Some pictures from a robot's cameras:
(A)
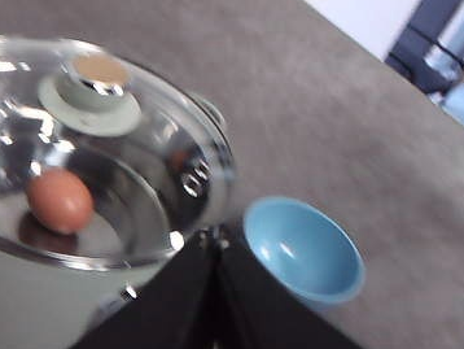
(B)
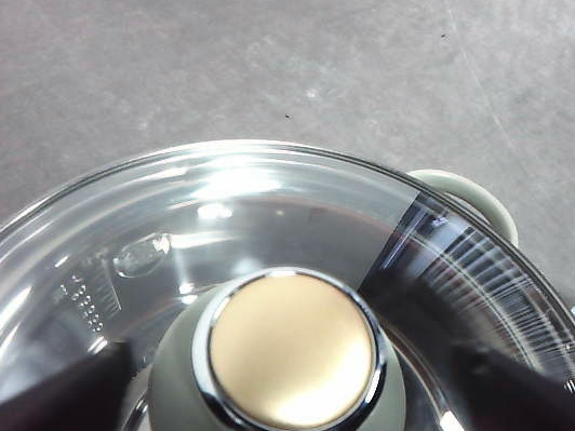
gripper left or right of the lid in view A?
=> Right.
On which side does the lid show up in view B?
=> Left.
